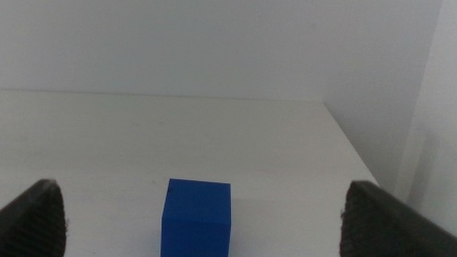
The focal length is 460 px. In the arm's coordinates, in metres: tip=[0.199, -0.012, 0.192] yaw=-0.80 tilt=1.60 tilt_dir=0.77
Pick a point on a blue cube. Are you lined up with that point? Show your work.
Blue cube: at (197, 222)
Spot straight below the gripper: below the picture
Error right in the picture ≈ 0.009 m
Error up in the picture ≈ 0.176 m
Picture right, in the arm's axes = (cos(yaw), sin(yaw)) = (cos(-0.80), sin(-0.80)) = (0.697, -0.717)
Picture up, in the arm's axes = (-sin(yaw), cos(yaw)) = (0.717, 0.697)
Move = error right · picture right + error up · picture up = 0.009 · (0.697, -0.717) + 0.176 · (0.717, 0.697) = (0.132, 0.116) m
New position = tip + move = (0.199, -0.012) + (0.132, 0.116) = (0.331, 0.104) m
Length of the move = √(0.132² + 0.116²) = 0.176 m
Lined up (within 0.02 m)? 0.176 ≥ 0.02, so no
